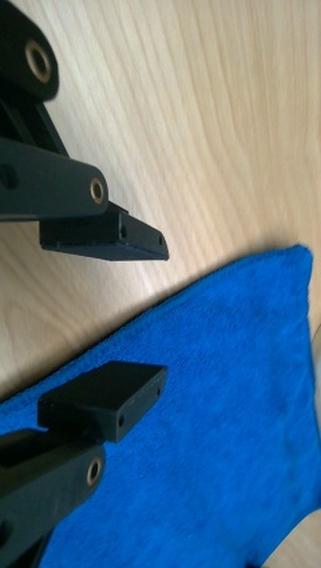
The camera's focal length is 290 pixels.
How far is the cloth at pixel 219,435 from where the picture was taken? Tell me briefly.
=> About 7.9 inches.
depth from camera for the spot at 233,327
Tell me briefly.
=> 7.0 inches or so.
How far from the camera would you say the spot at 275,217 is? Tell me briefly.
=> Maybe 7.0 inches.
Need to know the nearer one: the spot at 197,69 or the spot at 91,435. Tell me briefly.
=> The spot at 91,435, by the look of it.
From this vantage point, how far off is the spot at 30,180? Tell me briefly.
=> Looks like 1.9 inches.
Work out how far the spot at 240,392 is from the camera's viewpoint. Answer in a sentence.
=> I'd say 7.7 inches.
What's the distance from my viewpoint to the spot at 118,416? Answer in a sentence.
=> That's 2.8 inches.
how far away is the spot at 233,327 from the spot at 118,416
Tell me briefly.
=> 4.7 inches
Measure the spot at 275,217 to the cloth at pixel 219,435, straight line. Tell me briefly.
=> Close to 5.9 inches.
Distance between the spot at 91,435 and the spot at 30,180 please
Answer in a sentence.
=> I'd say 2.4 inches.
